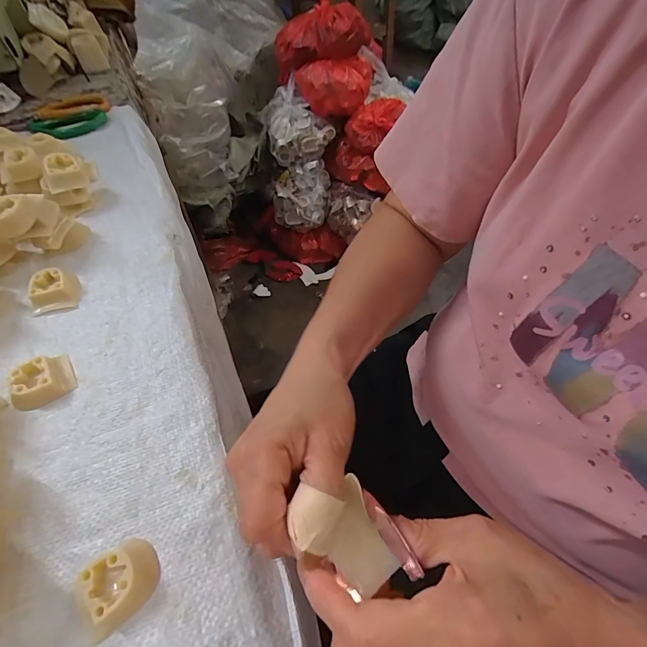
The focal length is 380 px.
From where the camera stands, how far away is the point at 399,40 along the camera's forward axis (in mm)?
2355

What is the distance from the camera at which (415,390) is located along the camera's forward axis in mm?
376

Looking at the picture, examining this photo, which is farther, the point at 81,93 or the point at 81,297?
the point at 81,93

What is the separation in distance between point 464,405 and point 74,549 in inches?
10.82

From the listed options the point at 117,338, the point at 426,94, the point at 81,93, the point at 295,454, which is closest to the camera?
the point at 295,454

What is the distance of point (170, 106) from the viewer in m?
0.966

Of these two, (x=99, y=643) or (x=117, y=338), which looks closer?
(x=99, y=643)

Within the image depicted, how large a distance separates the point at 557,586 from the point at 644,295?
13.7cm

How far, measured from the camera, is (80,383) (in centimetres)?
30.6

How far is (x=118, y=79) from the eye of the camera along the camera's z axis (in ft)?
1.979

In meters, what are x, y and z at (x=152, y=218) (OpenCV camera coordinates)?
(-0.187, -0.114, 0.414)

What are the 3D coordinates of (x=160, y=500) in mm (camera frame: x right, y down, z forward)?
(-109, 118, 255)

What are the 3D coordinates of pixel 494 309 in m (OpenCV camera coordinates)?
(0.109, -0.009, 0.242)

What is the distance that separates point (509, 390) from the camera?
0.807 ft

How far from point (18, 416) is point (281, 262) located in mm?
1084

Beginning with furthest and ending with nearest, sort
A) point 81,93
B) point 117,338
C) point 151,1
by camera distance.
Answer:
point 151,1, point 81,93, point 117,338

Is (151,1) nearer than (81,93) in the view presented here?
No

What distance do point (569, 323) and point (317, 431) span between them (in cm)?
14.5

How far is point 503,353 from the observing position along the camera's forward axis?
0.807 ft

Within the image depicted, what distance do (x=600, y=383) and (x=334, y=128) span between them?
3.877 ft

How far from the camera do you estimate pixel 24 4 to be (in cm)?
54.8

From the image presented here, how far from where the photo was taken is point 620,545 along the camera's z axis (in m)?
0.227

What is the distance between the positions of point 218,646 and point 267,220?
1.225 meters
